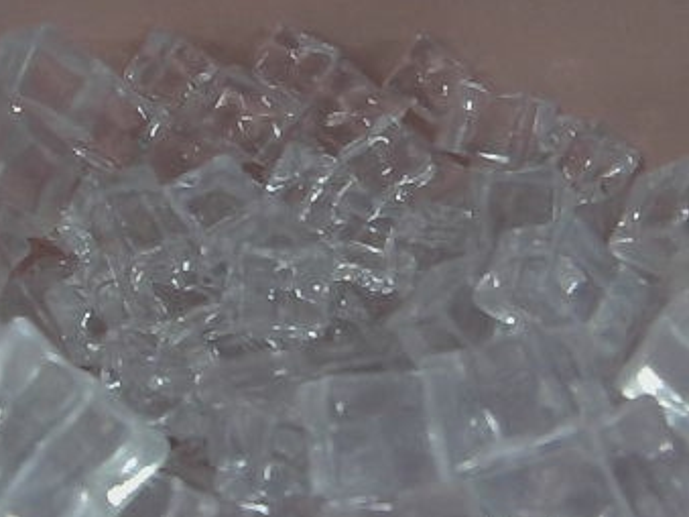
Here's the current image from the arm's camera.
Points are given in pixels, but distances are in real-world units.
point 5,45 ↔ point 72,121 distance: 2.4 cm
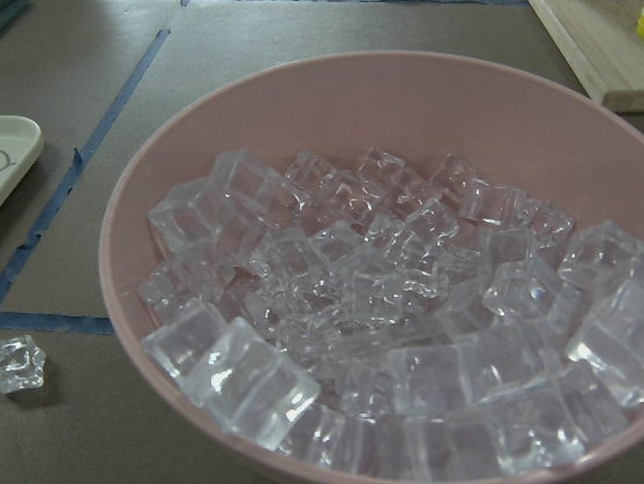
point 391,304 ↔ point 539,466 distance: 8.7 cm
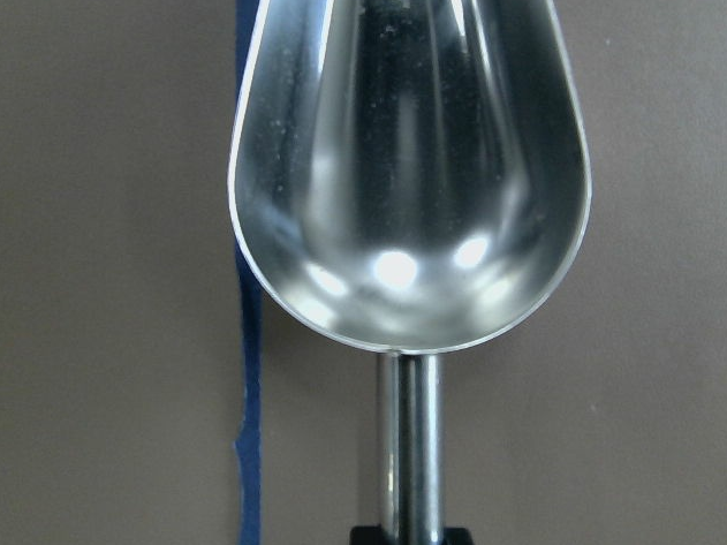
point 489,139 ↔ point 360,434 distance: 11.0 cm
